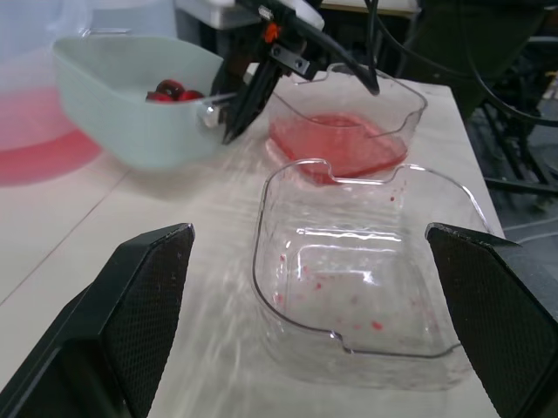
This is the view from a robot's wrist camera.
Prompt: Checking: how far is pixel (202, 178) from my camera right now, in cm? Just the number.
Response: 37

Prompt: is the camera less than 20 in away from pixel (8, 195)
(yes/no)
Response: Yes.

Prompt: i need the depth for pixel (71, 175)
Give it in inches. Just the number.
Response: 15

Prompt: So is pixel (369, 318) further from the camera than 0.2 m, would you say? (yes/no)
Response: Yes.

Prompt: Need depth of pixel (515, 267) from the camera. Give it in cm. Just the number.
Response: 7

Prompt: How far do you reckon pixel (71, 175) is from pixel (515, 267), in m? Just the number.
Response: 0.42

